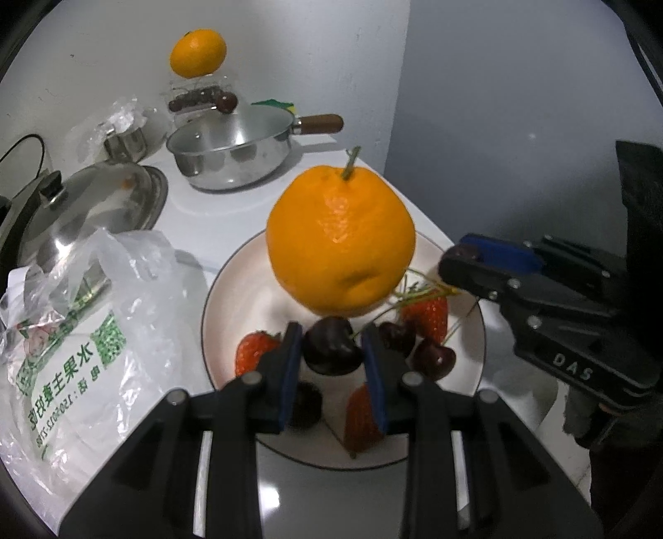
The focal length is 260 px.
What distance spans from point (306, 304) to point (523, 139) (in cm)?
35.7

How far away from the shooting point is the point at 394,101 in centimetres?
62.0

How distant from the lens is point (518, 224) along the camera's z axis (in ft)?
1.010

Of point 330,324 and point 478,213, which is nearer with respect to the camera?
point 330,324

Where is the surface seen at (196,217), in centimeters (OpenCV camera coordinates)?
(-14.7, -5.6, 24.9)

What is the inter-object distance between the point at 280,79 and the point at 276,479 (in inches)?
25.75

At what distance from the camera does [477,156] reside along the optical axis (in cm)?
32.6

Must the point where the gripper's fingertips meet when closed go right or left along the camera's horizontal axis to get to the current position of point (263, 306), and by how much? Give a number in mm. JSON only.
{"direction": "left", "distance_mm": 48}

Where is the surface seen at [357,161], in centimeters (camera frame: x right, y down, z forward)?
(3.8, -15.2, 33.9)

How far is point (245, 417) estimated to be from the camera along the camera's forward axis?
0.059 meters

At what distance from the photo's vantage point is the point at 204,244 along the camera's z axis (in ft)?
0.738

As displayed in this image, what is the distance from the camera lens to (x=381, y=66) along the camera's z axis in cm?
51.2

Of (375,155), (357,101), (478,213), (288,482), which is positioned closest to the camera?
(288,482)

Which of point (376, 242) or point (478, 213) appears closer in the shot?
point (376, 242)

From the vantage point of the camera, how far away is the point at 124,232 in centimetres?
14.2

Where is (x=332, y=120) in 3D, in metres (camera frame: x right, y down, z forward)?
(0.003, -0.198, 0.299)

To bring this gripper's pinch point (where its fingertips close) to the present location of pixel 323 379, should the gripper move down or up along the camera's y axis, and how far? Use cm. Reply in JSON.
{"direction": "down", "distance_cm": 3.4}

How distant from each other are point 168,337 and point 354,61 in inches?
26.81

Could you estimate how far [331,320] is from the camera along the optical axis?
0.114 m

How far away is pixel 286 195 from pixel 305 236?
0.102ft

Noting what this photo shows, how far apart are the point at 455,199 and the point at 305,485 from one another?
0.455 metres

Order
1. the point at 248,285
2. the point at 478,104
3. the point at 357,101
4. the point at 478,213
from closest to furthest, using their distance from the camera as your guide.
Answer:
the point at 248,285 → the point at 478,104 → the point at 478,213 → the point at 357,101

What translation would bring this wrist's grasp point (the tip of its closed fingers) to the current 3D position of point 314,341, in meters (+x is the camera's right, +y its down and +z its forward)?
(-0.007, -0.003, -0.023)

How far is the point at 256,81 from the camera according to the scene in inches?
16.96

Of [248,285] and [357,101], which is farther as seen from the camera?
[357,101]

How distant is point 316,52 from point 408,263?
1.887 ft

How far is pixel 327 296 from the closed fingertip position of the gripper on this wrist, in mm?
20
